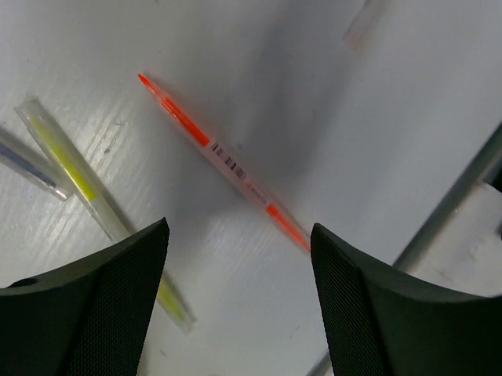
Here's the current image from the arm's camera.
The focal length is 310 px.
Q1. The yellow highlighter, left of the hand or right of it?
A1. Left.

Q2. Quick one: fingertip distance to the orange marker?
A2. ~4.6 centimetres.

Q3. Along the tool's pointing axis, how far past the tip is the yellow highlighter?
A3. ~3.2 centimetres.

